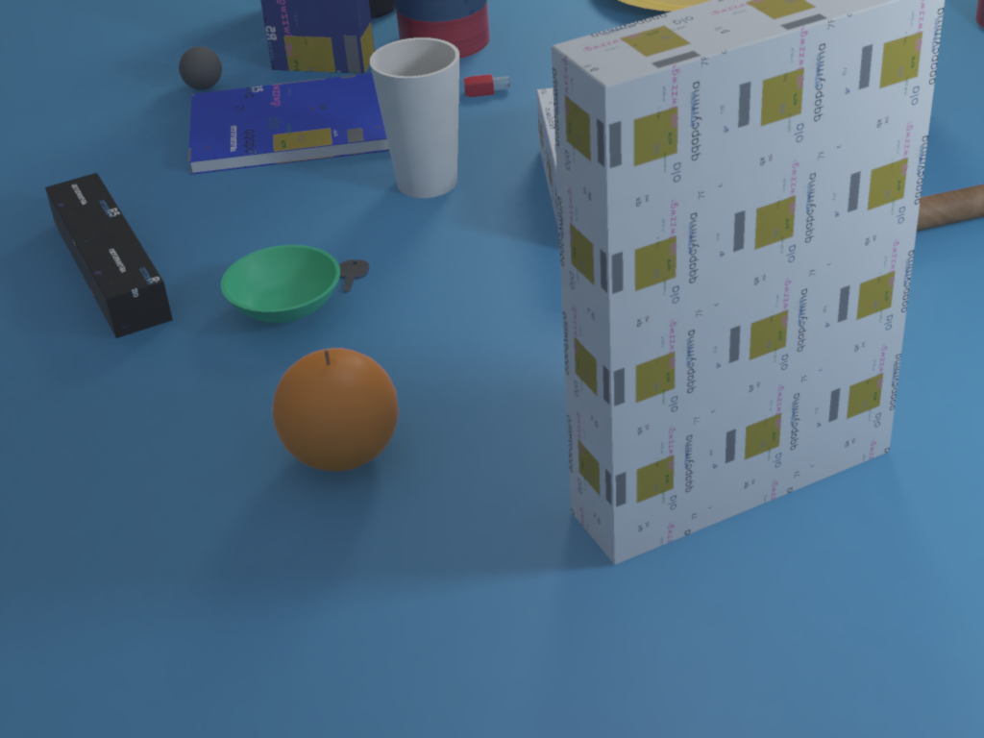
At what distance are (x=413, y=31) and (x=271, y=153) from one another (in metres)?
0.223

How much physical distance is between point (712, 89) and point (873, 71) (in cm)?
10.0

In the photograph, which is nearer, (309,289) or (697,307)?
(697,307)

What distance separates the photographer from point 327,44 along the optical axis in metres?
1.432

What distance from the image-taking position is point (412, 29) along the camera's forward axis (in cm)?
144.5

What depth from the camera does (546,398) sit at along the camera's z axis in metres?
1.034

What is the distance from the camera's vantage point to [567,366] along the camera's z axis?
0.871m

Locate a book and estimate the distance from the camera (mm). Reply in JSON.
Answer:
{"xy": [284, 124], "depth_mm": 1345}

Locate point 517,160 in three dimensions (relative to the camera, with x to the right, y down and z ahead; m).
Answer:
(0.022, -0.176, 1.293)

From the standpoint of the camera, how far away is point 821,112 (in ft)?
2.581

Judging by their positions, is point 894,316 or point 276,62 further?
point 276,62

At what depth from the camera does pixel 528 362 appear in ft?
3.502

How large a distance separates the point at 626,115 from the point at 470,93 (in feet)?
2.216

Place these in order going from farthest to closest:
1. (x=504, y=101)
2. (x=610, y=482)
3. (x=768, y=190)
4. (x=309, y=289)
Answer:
(x=504, y=101) > (x=309, y=289) > (x=610, y=482) > (x=768, y=190)

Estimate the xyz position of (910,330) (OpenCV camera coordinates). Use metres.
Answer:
(0.293, -0.027, 1.069)

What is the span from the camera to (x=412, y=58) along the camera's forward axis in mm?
1239

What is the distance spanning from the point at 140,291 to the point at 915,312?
0.556 m

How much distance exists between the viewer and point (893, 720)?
2.627 ft

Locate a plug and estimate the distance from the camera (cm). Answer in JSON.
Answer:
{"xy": [484, 85], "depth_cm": 138.3}
